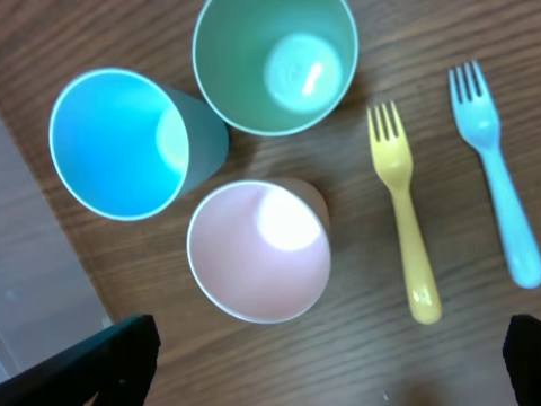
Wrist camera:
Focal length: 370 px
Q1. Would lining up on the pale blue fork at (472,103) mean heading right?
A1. Yes

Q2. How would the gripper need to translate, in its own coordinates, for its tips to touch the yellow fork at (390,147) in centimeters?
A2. right by 4.2, then up by 0.3, then forward by 16.6

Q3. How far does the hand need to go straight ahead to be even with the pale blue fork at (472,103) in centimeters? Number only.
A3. 16.5

